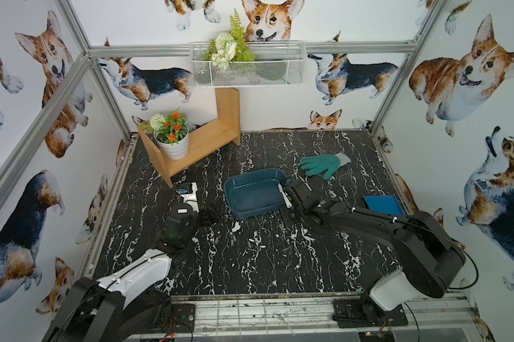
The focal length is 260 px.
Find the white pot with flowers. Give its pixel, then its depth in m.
(170, 131), 0.943 m
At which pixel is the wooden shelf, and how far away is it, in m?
(208, 137), 1.162 m
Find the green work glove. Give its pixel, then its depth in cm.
(329, 164), 110.1 cm
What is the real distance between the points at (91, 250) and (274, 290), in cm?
65.9
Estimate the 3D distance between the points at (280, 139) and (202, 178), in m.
0.407
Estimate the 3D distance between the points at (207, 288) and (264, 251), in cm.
21.6
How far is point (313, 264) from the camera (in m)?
0.852
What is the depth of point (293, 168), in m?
1.106
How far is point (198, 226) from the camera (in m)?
0.764
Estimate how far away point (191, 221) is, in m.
0.691
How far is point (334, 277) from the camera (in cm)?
82.5
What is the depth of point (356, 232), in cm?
58.6
